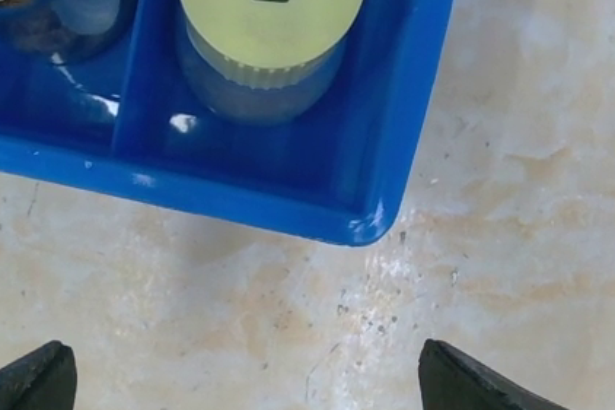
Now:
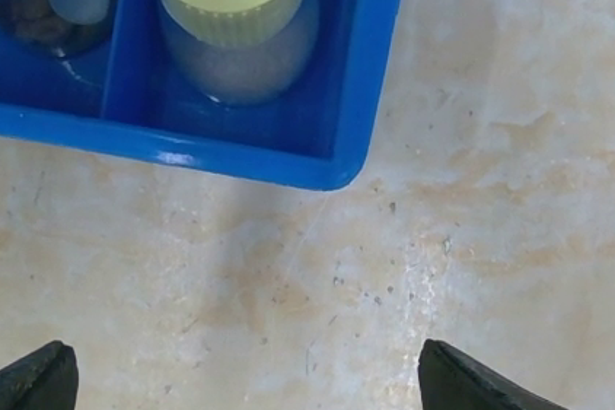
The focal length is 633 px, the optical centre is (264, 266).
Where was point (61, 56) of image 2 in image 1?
[60, 62]
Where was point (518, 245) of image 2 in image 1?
[524, 280]
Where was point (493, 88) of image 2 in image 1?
[512, 119]
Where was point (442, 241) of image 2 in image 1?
[449, 272]
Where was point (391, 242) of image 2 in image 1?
[398, 272]
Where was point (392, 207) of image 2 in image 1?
[402, 237]
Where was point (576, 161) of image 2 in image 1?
[588, 197]
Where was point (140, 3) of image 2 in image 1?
[155, 20]
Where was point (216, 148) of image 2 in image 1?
[240, 197]
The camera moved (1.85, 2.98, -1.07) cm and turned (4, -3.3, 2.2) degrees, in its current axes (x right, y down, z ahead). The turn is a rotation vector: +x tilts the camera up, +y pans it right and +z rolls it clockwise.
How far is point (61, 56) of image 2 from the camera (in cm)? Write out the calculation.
In image 1: (60, 62)
Lens distortion: small
Without the rotation = (60, 62) rotated by (-4, 3.3, -2.2) degrees = (96, 120)
Disparity in y = 120 - 56 = 64 px
Pixels from centre = 120 - 266 = -146 px
Depth = (focal length * move down - pixels from centre * move ahead) / disparity = (633 * 2.98 - (-146) * (-1.07)) / 64 = (1886.34 - 156.22) / 64 = 1730.12 / 64 = 27.0 cm
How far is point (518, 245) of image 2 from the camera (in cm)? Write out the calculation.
In image 1: (524, 280)
Lens distortion: small
Without the rotation = (524, 280) rotated by (-4, 3.3, -2.2) degrees = (570, 314)
Disparity in y = 314 - 245 = 69 px
Pixels from centre = 314 - 266 = 48 px
Depth = (focal length * move down - pixels from centre * move ahead) / disparity = (633 * 2.98 - 48 * (-1.07)) / 69 = (1886.34 - (-51.36)) / 69 = 1937.7 / 69 = 28.1 cm
